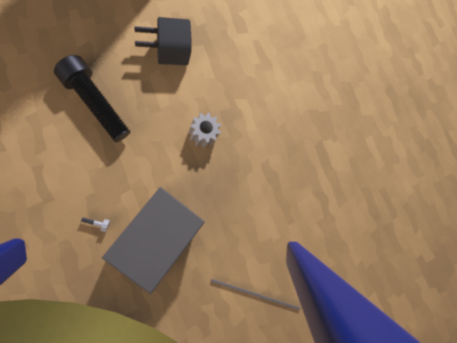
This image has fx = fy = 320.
Q1. The block vs the plug, closer to tool tip?
A1. The nearer one: the block.

Q2. Is the gear within a radius of 300 millimeters around the gripper fingertips? (yes/no)
A2. yes

Q3. Check whether the bolt located at <97, 223> sits less than 66 millimeters away from the jaw tips. (yes/no)
A3. no

Q4. Compute the x-y correction (tool frame, no approach) needed to point the gripper at the bolt located at <87, 91>. Roughly is fine.
A4. Roughly 79 millimeters left and 63 millimeters up.

Q5. Left or right: where is the driver bit relative to the jaws?
A5. The answer is right.

Q6. By how much, and which way, is point <444, 47> off to the side of the gripper? Roughly is fine.
A6. Maybe 278 millimeters right.

Q7. To aim at the driver bit, must I shift up or down in what my camera sees?
A7. Head down to aim at the driver bit.

